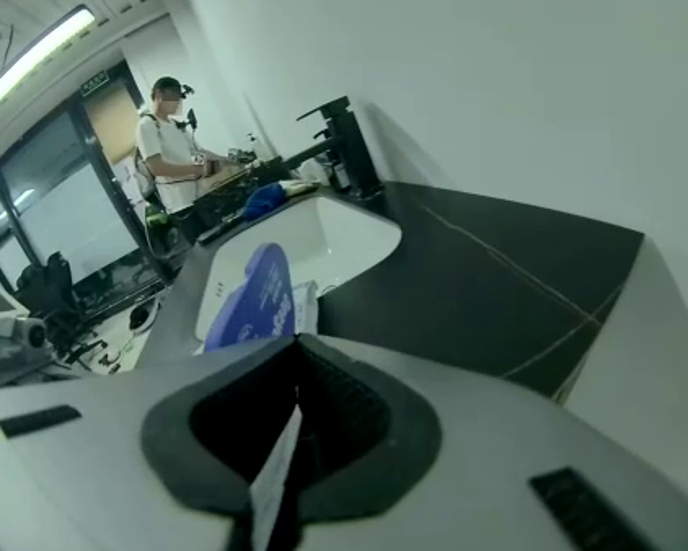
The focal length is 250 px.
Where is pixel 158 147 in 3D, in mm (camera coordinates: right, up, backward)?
(-1087, 719, -1056)

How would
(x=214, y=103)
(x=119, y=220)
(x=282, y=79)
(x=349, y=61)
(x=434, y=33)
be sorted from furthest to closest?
1. (x=119, y=220)
2. (x=214, y=103)
3. (x=282, y=79)
4. (x=349, y=61)
5. (x=434, y=33)

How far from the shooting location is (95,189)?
5.969 ft

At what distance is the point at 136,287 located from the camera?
2.572 meters

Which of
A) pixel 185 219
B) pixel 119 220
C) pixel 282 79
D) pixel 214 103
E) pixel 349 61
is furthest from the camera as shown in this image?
pixel 119 220

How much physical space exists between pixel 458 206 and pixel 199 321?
35.7 cm

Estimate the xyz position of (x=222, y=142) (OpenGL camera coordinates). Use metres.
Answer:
(-1.142, 1.241, -1.911)

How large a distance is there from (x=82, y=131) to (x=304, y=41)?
3.069 metres

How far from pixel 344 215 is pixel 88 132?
10.376 ft

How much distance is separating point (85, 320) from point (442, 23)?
4238 millimetres

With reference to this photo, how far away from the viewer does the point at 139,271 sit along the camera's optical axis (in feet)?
8.190

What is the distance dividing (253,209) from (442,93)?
1.764ft

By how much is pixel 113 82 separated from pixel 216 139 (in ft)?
4.652

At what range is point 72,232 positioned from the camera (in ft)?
6.285

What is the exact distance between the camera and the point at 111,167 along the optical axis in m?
1.751

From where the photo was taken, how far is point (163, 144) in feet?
3.596

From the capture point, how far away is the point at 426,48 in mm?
195

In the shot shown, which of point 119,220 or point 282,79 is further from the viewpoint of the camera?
point 119,220

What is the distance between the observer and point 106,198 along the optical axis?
192.1 cm

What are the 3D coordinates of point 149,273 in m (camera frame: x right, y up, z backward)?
(-2.431, -0.083, -2.551)

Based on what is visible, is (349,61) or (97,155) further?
(97,155)

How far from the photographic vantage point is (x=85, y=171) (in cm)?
167.3

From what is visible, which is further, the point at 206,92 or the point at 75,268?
the point at 75,268
